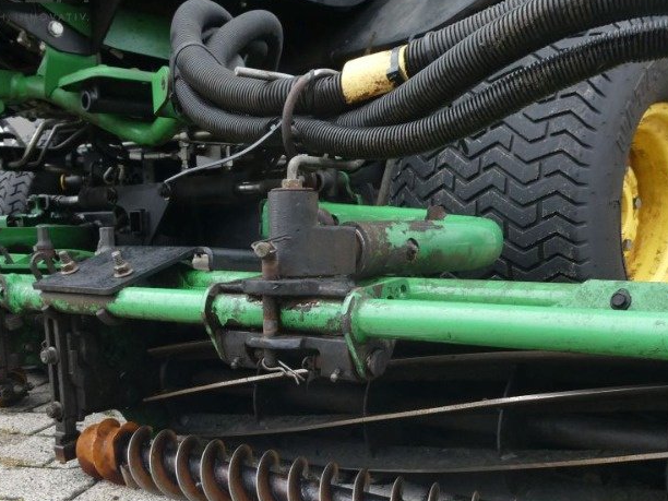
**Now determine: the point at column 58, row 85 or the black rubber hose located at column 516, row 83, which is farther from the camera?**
point at column 58, row 85

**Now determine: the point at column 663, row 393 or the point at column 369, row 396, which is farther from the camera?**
point at column 369, row 396

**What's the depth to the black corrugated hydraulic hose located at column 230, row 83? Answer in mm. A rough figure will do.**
1131

